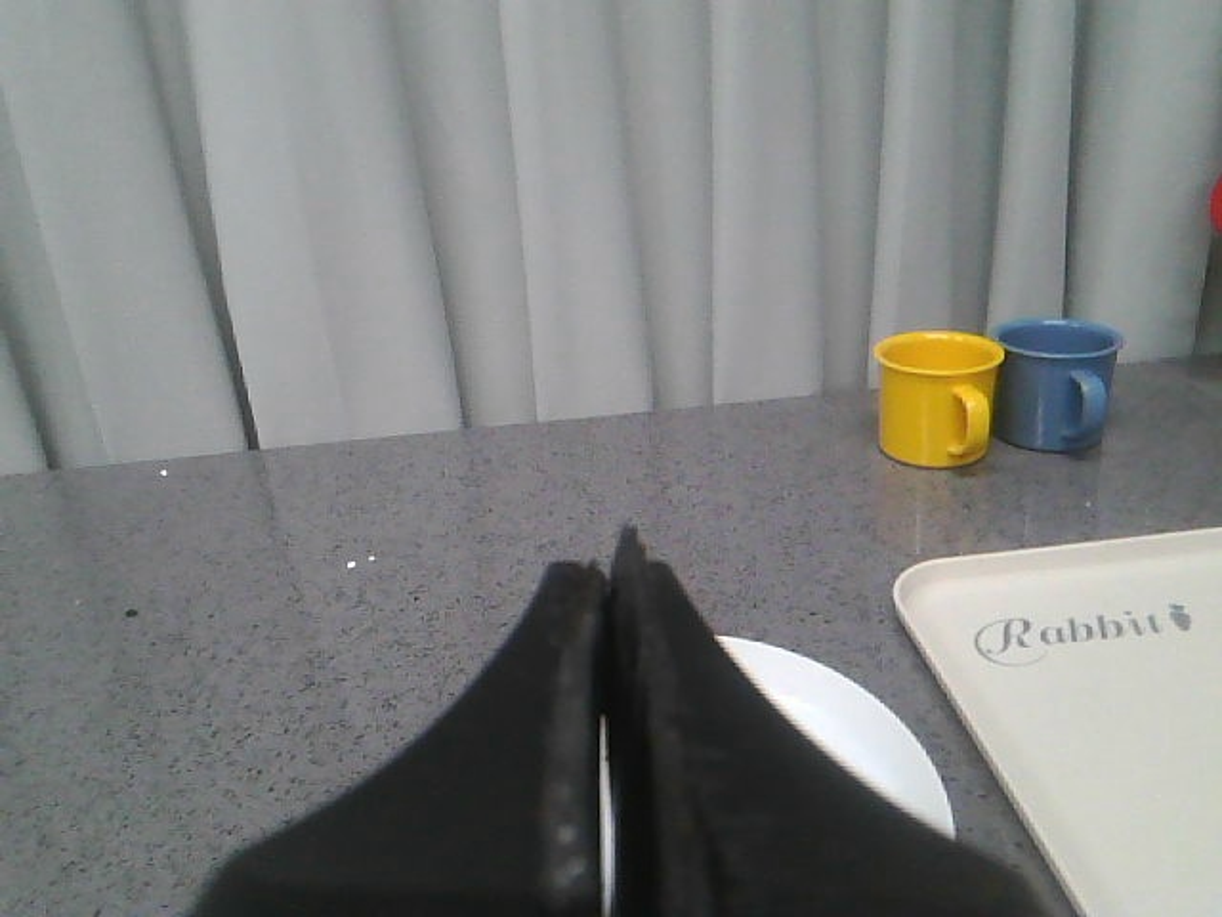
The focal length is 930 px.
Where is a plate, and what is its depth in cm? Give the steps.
Location: (841, 734)
Edge pixels: (744, 638), (950, 803)
Size in pixels = sqrt((950 - 744)^2 + (803 - 638)^2) = 264 px
True size ≈ 10.9 cm
Distance = focal length * true size / size in pixels = 930 * 10.9 / 264 = 38.4 cm
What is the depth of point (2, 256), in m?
0.657
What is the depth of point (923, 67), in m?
0.641
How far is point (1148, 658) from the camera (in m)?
0.411
